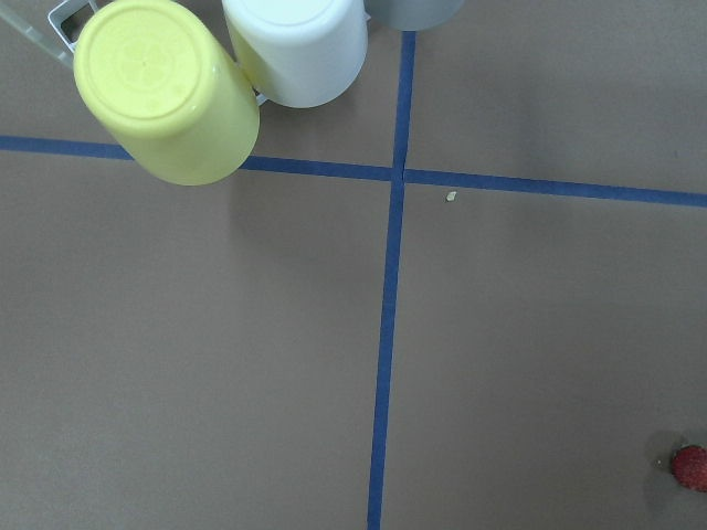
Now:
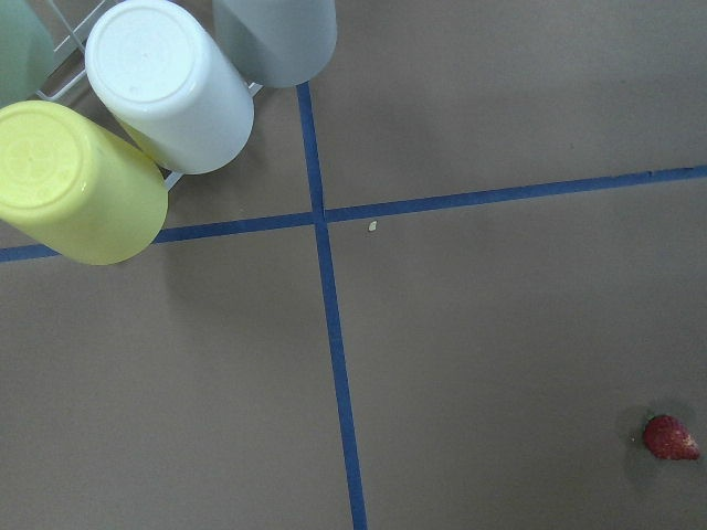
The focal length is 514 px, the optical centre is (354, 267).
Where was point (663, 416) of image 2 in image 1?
[697, 448]
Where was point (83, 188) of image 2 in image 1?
[193, 107]
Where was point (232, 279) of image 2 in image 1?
[297, 221]
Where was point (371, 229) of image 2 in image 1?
[449, 198]
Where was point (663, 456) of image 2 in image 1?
[687, 485]
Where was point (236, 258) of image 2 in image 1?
[305, 201]
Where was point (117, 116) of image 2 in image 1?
[235, 28]
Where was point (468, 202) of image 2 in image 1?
[555, 191]
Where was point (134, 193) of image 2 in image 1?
[234, 119]
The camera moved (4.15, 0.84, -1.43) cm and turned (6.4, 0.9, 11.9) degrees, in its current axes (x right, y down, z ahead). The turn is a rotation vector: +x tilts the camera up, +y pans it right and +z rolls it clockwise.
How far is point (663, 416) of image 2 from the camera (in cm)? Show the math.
In image 1: (697, 448)
Lens distortion: small
Corrected for the turn = (697, 448) rotated by (-6.4, -0.9, -11.9) degrees = (735, 435)
Disparity in x = 735 - 663 = 72 px
Pixels from centre = 735 - 354 = 381 px
Depth = (focal length * move right - pixels from centre * move ahead) / disparity = (514 * 4.15 - 381 * (-1.43)) / 72 = (2133.1 - (-544.83)) / 72 = 2677.93 / 72 = 37.2 cm
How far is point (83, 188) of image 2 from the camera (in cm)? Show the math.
In image 1: (193, 107)
Lens distortion: small
Corrected for the turn = (193, 107) rotated by (-6.4, -0.9, -11.9) degrees = (165, 203)
Disparity in x = 165 - 83 = 82 px
Pixels from centre = 165 - 354 = -189 px
Depth = (focal length * move right - pixels from centre * move ahead) / disparity = (514 * 4.15 - (-189) * (-1.43)) / 82 = (2133.1 - 270.27) / 82 = 1862.83 / 82 = 22.7 cm
